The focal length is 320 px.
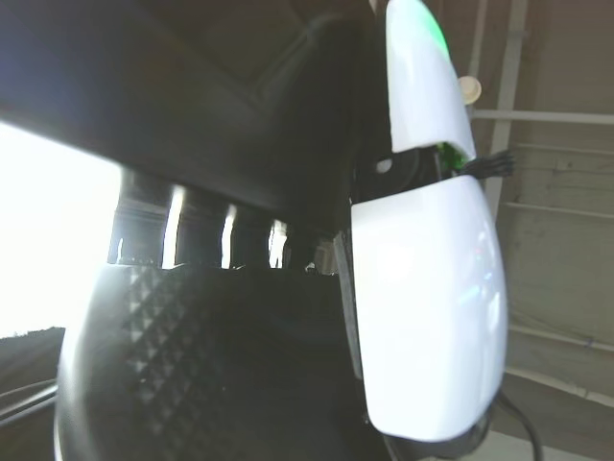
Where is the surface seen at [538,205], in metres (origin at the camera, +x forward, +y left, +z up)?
(2.418, -1.704, 0.372)

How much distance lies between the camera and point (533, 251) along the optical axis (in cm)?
241.3

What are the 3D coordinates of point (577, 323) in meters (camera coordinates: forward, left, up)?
(2.276, -1.900, -0.508)

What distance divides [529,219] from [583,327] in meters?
0.868

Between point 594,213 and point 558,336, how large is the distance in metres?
0.943

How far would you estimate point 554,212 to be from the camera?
7.810 ft

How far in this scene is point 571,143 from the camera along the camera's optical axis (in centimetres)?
236.4

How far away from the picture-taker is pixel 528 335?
238.1 cm

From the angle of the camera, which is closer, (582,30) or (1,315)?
(1,315)

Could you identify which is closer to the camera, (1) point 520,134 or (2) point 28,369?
(2) point 28,369

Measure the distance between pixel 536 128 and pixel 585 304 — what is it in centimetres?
138.1

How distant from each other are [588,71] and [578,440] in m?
2.662

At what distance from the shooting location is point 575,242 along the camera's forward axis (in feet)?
7.638

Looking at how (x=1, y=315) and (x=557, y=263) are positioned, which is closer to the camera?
(x=1, y=315)

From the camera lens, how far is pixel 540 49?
7.765 feet

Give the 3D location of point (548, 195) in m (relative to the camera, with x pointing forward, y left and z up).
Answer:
(2.402, -1.771, 0.444)

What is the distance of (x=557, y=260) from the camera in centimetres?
235.8

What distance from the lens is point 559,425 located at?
87.32 inches

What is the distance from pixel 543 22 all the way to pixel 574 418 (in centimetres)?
295.6

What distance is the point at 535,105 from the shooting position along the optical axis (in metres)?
2.348

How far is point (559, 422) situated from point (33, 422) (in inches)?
116.53
